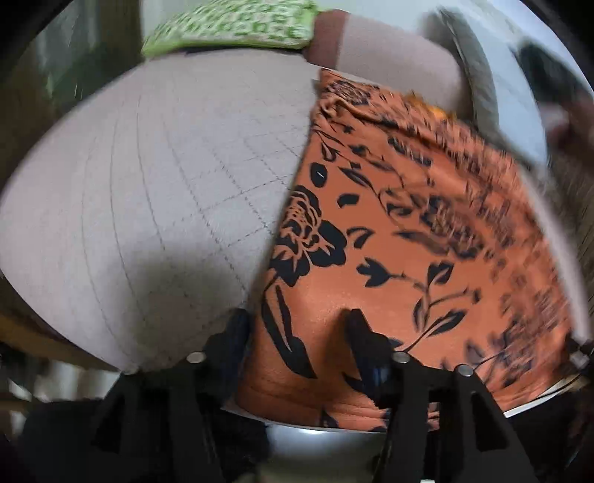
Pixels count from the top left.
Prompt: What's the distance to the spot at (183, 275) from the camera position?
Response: 13.5 cm.

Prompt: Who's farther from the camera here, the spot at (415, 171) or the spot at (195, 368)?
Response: The spot at (415, 171).

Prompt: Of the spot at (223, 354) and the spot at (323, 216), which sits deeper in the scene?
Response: The spot at (323, 216).

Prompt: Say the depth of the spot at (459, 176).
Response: 24.4 cm.

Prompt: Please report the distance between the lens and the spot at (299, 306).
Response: 12.0 cm.

